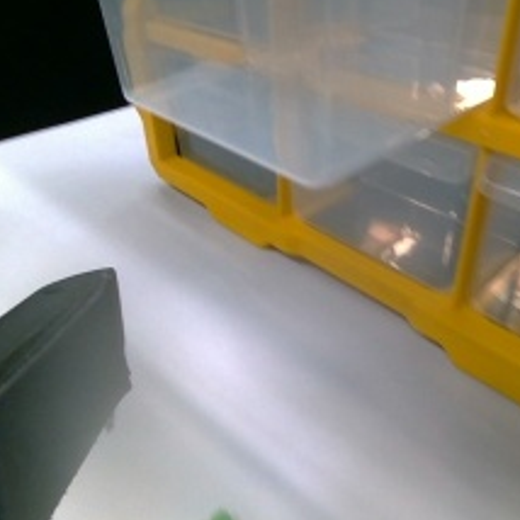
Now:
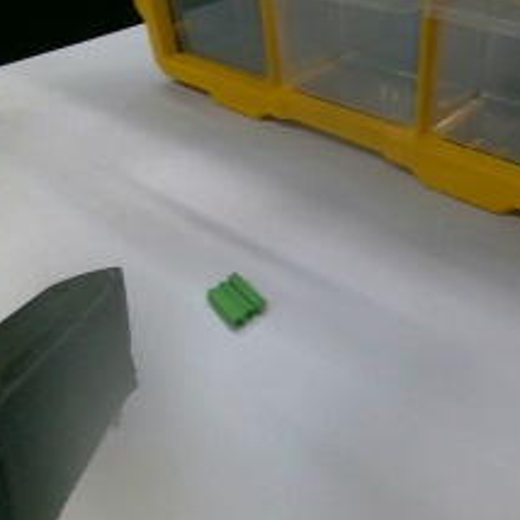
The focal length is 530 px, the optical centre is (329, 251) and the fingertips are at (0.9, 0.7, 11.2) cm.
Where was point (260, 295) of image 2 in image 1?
out of view
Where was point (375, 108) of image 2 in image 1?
[402, 263]
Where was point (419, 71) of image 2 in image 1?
[461, 242]
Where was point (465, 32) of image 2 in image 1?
out of view
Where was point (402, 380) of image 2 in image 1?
out of view
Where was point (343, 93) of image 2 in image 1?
[365, 239]
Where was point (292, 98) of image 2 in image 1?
[304, 234]
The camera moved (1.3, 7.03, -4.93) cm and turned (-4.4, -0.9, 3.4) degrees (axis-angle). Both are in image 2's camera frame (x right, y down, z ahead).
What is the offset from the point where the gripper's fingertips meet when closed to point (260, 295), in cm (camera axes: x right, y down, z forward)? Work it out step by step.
Match in image 1: out of view, so can't triangulate
Depth ≈ 23.5 cm
Right of the camera = (x − centre x) × depth / focal length = (260 − 329) × 23.5 / 530 = -3.1 cm
Down from the camera = (y − centre y) × depth / focal length = (295 − 251) × 23.5 / 530 = 2.0 cm
Offset = (right, down, depth) − fingertips = (-3.1, 2.0, 23.5) − (0.9, 0.7, 11.2) = (-4.0, 1.3, 12.3) cm
Is that point where the fingertips would close? no
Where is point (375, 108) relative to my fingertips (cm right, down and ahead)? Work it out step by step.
Match in image 1: (402, 263)
Lens distortion: small
Corrected for the turn = (402, 263) rotated by (4.4, 0.9, -3.4) degrees = (410, 218)
Parallax in y = 218 − 108 = 110 px
Pixels from centre = 218 − 251 = -33 px
Depth = (focal length × move down − pixels from centre × move ahead) / parallax = (530 × 7.03 − (-33) × (-4.93)) / 110 = (3725.9 − 162.69) / 110 = 3563.21 / 110 = 32.4 cm
Right of the camera = (x − centre x) × depth / focal length = (375 − 329) × 32.4 / 530 = 2.8 cm
Down from the camera = (y − centre y) × depth / focal length = (108 − 251) × 32.4 / 530 = -8.7 cm
Offset = (right, down, depth) − fingertips = (2.8, -8.7, 32.4) − (0.9, 0.7, 11.2) = (1.9, -9.4, 21.2) cm
Is that point where the fingertips would close? no
